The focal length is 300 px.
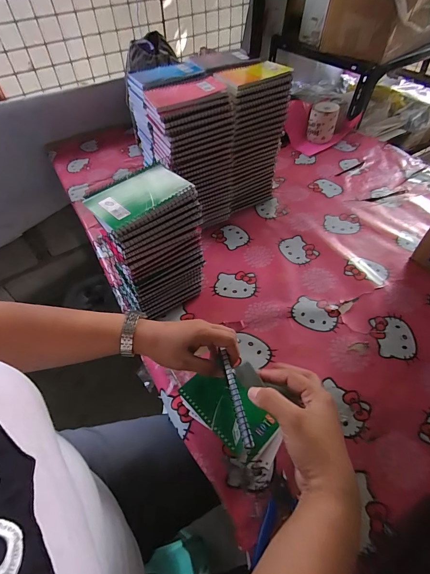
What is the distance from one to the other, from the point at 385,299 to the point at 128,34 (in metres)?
1.064

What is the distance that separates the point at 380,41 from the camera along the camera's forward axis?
0.850 m

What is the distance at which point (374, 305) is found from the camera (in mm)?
575

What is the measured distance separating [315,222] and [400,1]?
2.061 feet

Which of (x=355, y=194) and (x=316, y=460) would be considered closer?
(x=316, y=460)

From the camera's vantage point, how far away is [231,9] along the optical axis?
107.0 centimetres

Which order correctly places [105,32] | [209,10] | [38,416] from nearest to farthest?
[38,416] < [105,32] < [209,10]

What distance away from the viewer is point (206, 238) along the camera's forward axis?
2.305ft

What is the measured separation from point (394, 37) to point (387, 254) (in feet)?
2.116

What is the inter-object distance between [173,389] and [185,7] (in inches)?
47.00

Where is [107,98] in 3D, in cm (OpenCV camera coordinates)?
(-35.5, -62.0, 96.1)

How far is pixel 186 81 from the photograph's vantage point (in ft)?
1.797

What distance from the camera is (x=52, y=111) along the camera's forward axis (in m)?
0.930

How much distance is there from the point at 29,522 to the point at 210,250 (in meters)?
0.559

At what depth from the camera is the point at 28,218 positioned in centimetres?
101.8

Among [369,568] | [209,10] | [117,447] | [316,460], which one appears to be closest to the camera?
[316,460]

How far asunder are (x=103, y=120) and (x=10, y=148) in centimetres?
30.5

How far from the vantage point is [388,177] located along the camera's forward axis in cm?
82.4

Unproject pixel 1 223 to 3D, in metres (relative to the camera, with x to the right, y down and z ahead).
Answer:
(-0.733, -0.217, 0.993)

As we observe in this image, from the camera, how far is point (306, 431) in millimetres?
283

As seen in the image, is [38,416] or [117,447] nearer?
[38,416]

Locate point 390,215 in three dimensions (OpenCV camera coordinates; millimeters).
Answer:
(415, -170, 733)

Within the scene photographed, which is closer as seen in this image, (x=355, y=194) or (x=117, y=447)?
(x=117, y=447)
